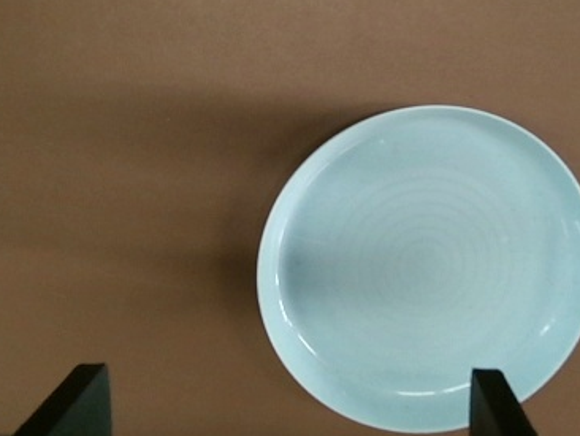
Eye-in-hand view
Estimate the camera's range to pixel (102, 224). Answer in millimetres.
343

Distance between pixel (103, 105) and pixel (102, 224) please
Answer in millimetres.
65

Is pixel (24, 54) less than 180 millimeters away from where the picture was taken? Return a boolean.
False

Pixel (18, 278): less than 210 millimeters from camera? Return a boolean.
False

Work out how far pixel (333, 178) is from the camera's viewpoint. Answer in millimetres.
322

